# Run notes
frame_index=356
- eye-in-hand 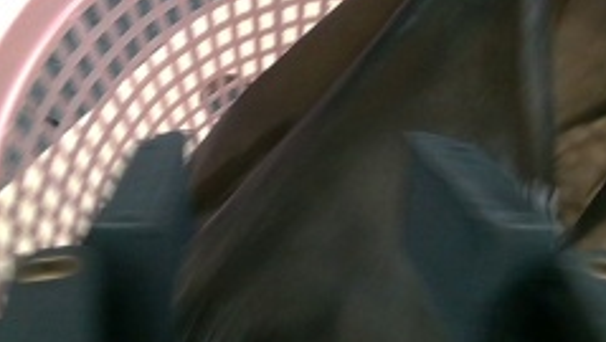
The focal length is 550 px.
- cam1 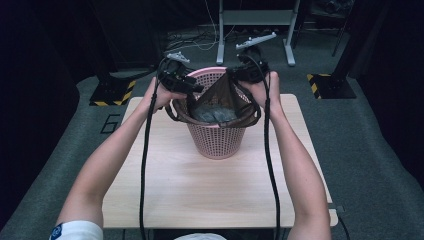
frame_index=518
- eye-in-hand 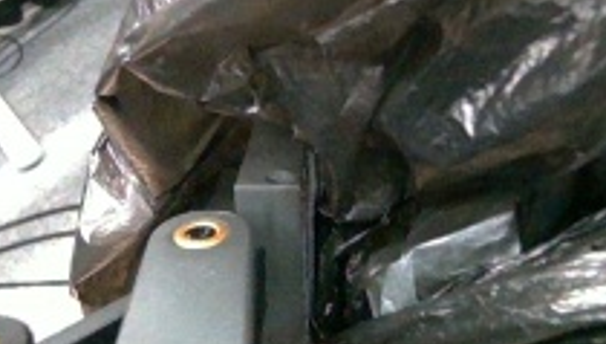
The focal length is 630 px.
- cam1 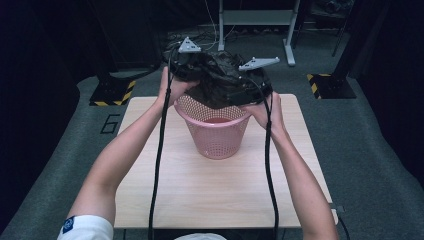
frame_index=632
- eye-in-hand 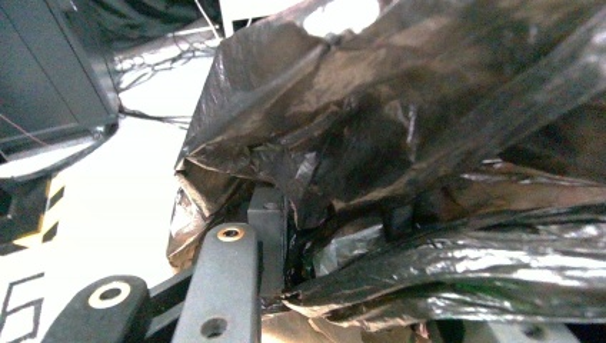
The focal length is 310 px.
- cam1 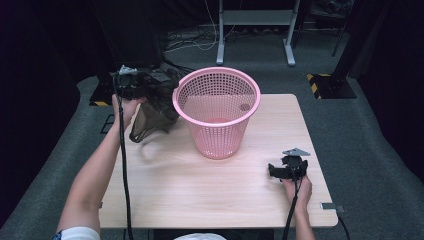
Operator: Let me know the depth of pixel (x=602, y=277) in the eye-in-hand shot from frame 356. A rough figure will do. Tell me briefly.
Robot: Maybe 0.07 meters.
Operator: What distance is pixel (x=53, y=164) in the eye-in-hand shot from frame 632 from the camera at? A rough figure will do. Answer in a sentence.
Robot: Its depth is about 1.24 meters.
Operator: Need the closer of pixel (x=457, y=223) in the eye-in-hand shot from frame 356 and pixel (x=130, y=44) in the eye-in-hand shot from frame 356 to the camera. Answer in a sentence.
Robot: That would be pixel (x=457, y=223) in the eye-in-hand shot from frame 356.
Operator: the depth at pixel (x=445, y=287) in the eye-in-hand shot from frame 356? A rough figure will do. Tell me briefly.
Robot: Close to 0.09 meters.
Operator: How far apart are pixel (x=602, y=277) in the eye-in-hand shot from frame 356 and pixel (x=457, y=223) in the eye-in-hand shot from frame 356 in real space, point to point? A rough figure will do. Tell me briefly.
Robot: Approximately 0.02 meters.
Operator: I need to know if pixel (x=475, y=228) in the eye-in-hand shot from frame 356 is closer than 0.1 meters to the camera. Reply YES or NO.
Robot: YES
